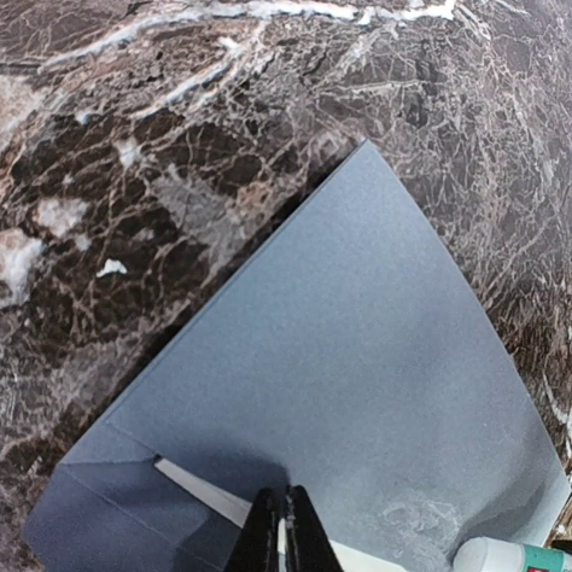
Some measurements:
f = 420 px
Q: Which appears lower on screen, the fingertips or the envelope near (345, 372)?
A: the fingertips
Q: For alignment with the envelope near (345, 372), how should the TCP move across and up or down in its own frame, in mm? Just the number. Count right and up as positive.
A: [16, 25]
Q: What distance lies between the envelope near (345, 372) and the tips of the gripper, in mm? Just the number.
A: 37
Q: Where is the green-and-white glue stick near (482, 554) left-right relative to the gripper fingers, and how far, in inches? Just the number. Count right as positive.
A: 2.9
